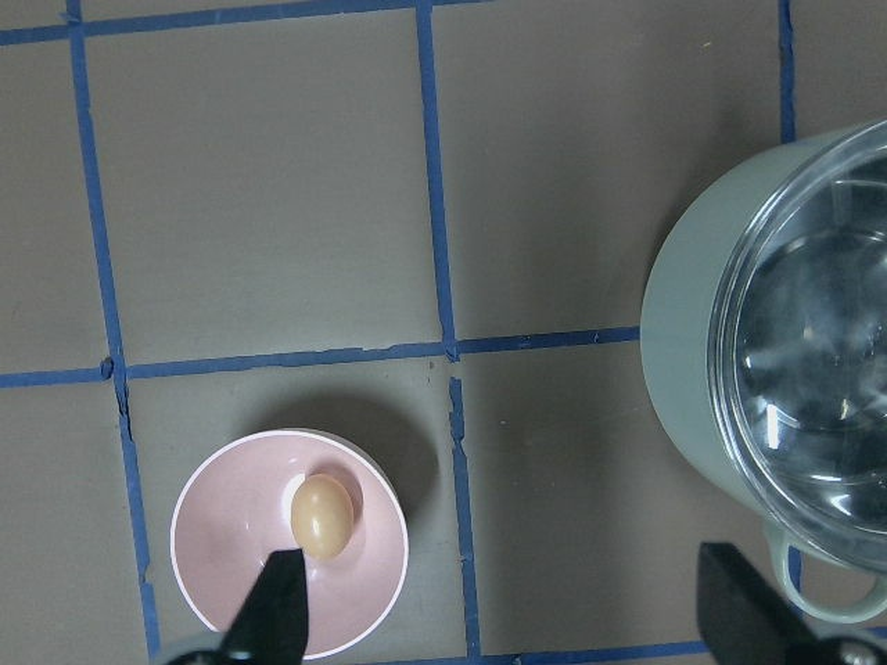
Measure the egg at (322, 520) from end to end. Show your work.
Real span ~ 5.8 cm
Edges: (322, 473), (322, 560)
Span in pixels = 560 - 473 = 87 px
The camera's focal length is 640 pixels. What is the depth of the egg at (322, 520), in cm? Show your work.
Depth = focal length * real span / span in pixels = 640 * 5.8 / 87 = 42.7 cm
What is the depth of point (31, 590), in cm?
47.8
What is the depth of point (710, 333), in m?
0.327
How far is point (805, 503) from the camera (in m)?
0.349
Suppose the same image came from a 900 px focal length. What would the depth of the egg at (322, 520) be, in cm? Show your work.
Depth = focal length * real span / span in pixels = 900 * 5.8 / 87 = 60.0 cm
